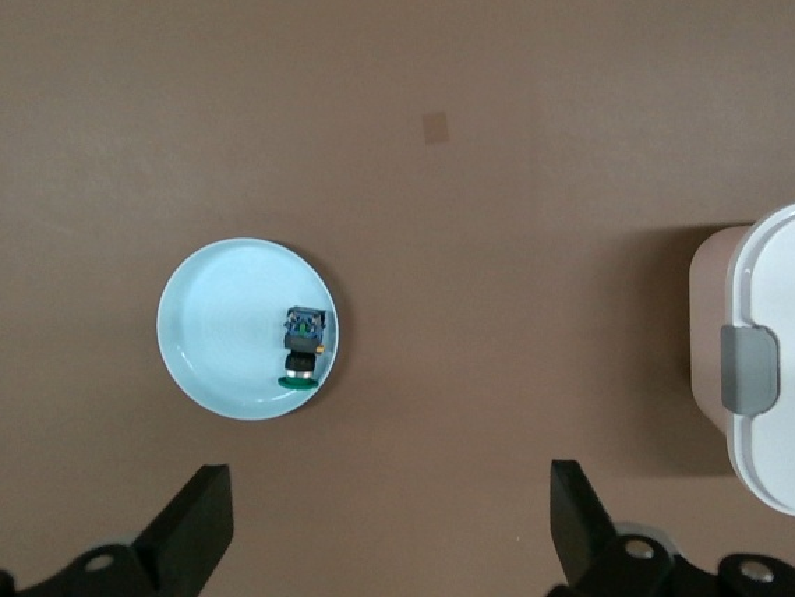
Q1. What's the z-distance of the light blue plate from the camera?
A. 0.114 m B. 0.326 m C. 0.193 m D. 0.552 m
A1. D. 0.552 m

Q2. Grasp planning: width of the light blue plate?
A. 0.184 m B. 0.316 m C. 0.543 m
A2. A. 0.184 m

